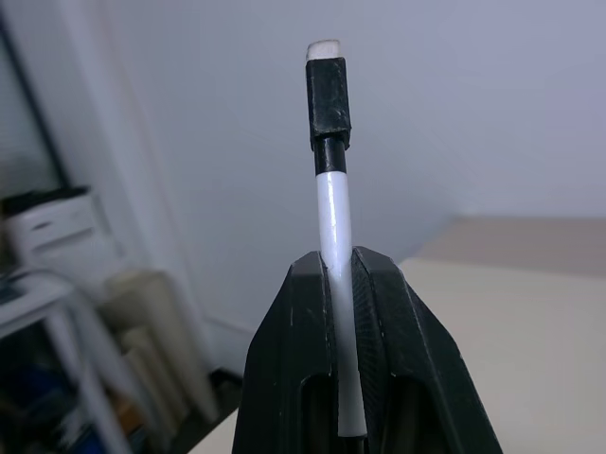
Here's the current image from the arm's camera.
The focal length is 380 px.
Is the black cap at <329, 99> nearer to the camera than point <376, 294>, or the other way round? Point <376, 294>, I think.
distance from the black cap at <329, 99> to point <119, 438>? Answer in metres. Just about 1.089 m.
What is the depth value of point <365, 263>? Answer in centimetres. Close to 8.4 cm.
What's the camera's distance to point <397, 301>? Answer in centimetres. It's roughly 7.0 cm from the lens.
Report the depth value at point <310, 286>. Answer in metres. 0.076 m or so.
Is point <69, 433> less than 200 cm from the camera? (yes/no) yes
